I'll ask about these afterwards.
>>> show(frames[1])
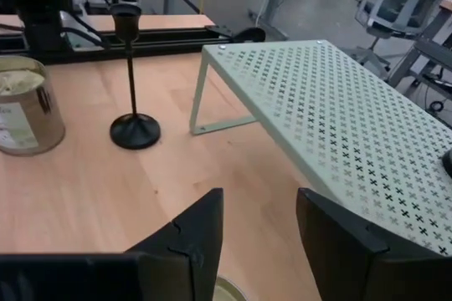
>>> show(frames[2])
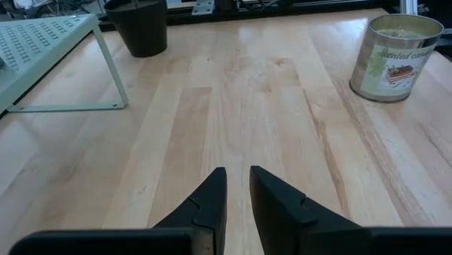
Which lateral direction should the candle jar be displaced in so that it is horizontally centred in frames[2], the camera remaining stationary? Left
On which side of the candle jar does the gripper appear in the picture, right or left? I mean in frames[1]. Right
